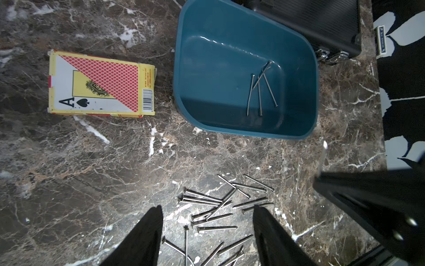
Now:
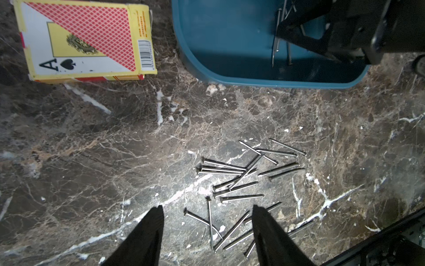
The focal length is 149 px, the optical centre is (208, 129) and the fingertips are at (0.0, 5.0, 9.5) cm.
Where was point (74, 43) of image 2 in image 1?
[91, 87]
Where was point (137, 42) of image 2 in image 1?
[142, 90]
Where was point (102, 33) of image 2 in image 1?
[115, 81]
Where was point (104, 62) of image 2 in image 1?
[113, 103]
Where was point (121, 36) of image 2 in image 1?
[130, 85]
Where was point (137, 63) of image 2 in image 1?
[139, 106]
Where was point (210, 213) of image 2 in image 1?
[186, 243]
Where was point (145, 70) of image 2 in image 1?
[145, 111]
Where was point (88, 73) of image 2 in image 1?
[98, 110]
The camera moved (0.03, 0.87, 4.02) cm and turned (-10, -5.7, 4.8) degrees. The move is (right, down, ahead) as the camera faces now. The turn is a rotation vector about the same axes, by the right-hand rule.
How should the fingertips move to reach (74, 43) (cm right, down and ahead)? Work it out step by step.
In image 1: (91, 87)
Lens distortion: small
Corrected for the turn = (91, 87) rotated by (10, 5.7, -4.8) degrees = (103, 71)
Disparity in x = 103 − 74 = 29 px
Pixels from centre = 103 − 208 = -105 px
Depth = (focal length × move right − pixels from centre × move ahead) ÷ disparity = (149 × 0.03 − (-105) × 4.02) ÷ 29 = (4.47 − (-422.1)) ÷ 29 = 426.57 ÷ 29 = 14.7 cm
Right of the camera ≈ -13.2 cm
Down from the camera ≈ -7.9 cm
Offset = (right, down, depth) − fingertips = (-13.2, -7.9, 14.7) − (0.0, 5.0, 9.5) = (-13.2, -12.9, 5.2) cm
Between the fingers? no
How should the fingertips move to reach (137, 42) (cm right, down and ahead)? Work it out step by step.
In image 1: (142, 90)
Lens distortion: small
Corrected for the turn = (142, 90) rotated by (10, 5.7, -4.8) degrees = (152, 68)
Disparity in y = 68 − 42 = 26 px
Pixels from centre = 68 − 129 = -61 px
Depth = (focal length × move down − pixels from centre × move ahead) ÷ disparity = (149 × 0.87 − (-61) × 4.02) ÷ 26 = (129.63 − (-245.22)) ÷ 26 = 374.85 ÷ 26 = 14.4 cm
Right of the camera ≈ -6.9 cm
Down from the camera ≈ -7.9 cm
Offset = (right, down, depth) − fingertips = (-6.9, -7.9, 14.4) − (0.0, 5.0, 9.5) = (-6.9, -12.9, 4.9) cm
Between the fingers? no
